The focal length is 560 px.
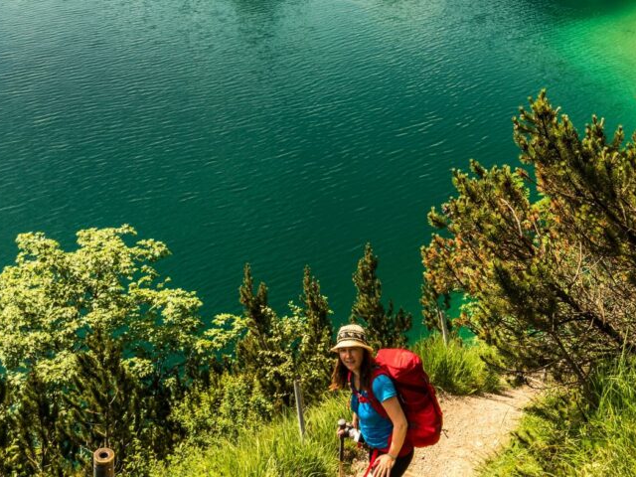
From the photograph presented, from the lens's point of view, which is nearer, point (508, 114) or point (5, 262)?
point (5, 262)

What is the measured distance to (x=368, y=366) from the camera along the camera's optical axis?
13.3 ft

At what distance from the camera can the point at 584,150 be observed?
5.49 m

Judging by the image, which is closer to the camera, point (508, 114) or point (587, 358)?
point (587, 358)

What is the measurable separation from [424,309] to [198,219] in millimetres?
14123

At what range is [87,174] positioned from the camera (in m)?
31.3

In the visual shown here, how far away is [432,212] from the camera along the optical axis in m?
7.70

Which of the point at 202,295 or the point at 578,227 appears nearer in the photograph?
the point at 578,227

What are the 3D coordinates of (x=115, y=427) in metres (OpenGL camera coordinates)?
(-3.34, -3.13, -9.12)

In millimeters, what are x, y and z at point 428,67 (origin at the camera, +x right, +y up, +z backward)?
(8300, 12872, -42246)

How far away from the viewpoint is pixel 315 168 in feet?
103

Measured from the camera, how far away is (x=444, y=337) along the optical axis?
34.2ft

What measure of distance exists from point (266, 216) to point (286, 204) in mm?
1440

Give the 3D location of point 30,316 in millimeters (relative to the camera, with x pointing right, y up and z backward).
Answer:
(-8046, -2181, -15351)

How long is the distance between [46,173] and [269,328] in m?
22.2

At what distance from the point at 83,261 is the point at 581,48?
140 feet

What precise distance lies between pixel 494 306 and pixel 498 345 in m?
0.47

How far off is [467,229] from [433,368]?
3517 millimetres

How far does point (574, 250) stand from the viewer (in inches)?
253

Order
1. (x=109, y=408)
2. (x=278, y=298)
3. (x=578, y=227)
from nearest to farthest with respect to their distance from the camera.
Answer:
(x=578, y=227) → (x=109, y=408) → (x=278, y=298)

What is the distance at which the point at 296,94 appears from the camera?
129ft

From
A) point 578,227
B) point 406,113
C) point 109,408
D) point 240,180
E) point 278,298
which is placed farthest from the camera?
point 406,113

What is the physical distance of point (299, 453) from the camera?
654 centimetres
